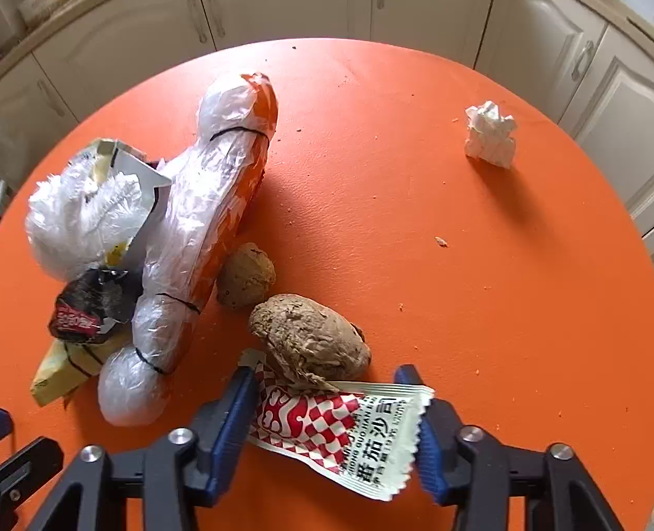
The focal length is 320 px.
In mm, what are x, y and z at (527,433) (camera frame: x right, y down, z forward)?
(92, 74, 109)

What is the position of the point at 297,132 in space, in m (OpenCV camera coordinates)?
(-0.018, -0.083, 0.188)

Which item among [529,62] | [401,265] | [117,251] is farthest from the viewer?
[529,62]

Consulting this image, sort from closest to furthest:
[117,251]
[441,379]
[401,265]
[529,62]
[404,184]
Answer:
[117,251] → [441,379] → [401,265] → [404,184] → [529,62]

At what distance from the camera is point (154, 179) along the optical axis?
3.89 inches

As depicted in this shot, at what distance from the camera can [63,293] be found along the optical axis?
10.1 centimetres

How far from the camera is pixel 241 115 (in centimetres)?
11.5

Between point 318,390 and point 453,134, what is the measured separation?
173 millimetres

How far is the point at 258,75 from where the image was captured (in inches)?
4.80

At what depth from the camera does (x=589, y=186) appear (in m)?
0.167

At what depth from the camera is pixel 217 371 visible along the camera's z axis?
12.9 centimetres

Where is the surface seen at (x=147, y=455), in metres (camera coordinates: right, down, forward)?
(-0.046, 0.048, 0.062)

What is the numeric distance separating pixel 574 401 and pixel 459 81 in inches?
9.34

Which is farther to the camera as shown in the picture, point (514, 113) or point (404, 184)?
point (514, 113)

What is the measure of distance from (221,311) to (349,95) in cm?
16.7

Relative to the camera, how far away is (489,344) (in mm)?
129

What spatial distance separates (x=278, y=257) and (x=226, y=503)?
0.379 feet

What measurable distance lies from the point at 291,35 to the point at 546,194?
0.834 meters

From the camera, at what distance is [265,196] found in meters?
0.167

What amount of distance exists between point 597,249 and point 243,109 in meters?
0.208

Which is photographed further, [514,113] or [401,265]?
[514,113]

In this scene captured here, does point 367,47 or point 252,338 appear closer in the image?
point 252,338

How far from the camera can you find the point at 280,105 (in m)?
0.201
